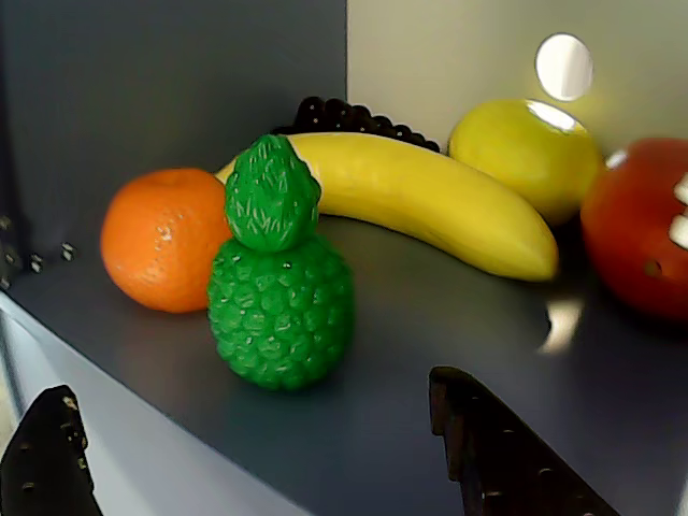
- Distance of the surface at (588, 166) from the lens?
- 0.291 meters
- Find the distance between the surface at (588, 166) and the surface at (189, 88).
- 0.178 meters
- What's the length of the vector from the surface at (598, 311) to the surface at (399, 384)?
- 0.088 meters
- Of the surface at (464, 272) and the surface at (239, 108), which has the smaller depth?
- the surface at (464, 272)
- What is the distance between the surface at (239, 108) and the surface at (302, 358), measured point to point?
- 0.194 meters
